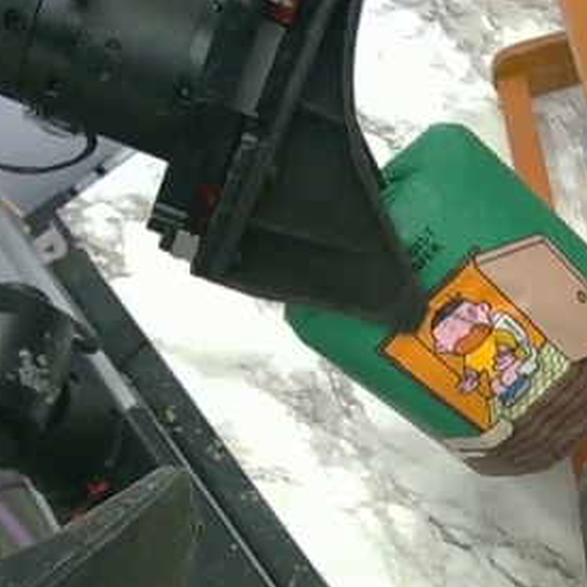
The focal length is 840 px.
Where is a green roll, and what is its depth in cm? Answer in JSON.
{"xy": [519, 361], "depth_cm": 30.7}
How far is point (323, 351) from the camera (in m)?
0.319
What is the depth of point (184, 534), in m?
0.146
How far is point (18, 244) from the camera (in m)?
0.673
